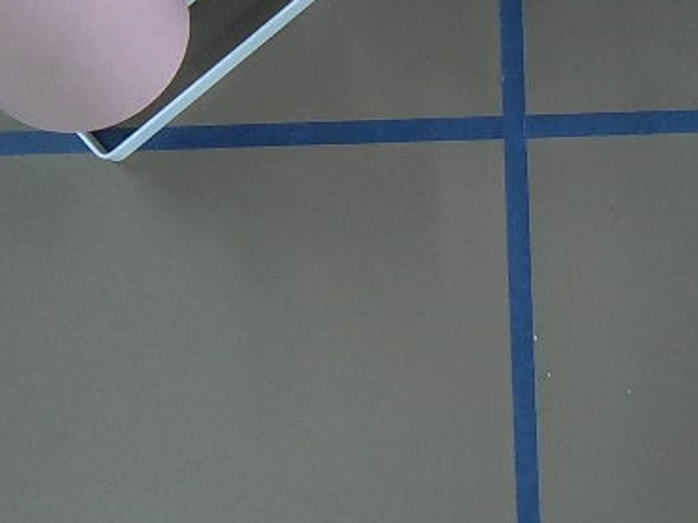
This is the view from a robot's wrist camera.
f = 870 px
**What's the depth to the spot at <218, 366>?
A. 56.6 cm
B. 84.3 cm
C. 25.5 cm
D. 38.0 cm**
D. 38.0 cm

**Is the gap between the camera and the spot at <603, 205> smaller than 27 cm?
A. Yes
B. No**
B. No

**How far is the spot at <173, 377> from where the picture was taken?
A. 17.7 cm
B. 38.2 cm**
B. 38.2 cm

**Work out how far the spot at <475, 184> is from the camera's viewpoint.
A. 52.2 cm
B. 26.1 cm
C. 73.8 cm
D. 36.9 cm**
D. 36.9 cm

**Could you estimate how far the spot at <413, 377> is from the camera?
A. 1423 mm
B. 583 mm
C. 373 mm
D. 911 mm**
C. 373 mm

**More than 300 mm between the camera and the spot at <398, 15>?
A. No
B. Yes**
B. Yes

